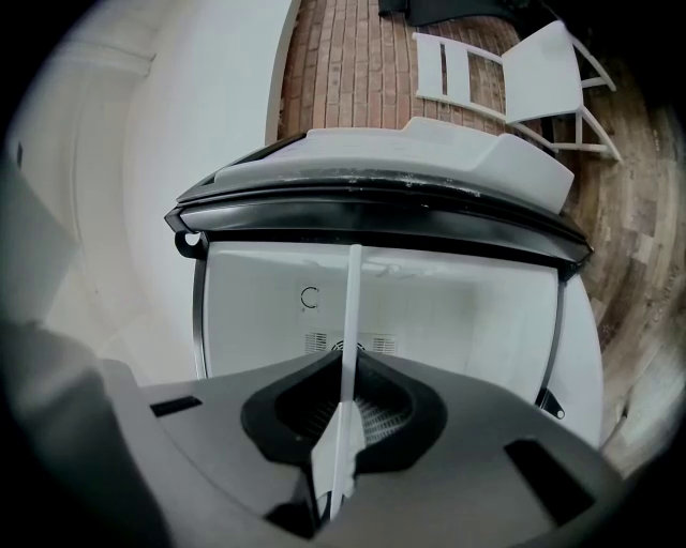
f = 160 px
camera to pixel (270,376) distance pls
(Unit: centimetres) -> Around 6.0 centimetres
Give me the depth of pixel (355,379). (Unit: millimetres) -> Around 89 millimetres
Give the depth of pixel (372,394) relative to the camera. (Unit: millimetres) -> Around 73 millimetres
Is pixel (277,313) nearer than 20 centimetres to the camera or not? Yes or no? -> No
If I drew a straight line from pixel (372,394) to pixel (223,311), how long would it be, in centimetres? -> Around 18.0 centimetres
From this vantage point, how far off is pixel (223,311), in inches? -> Around 6.3 inches
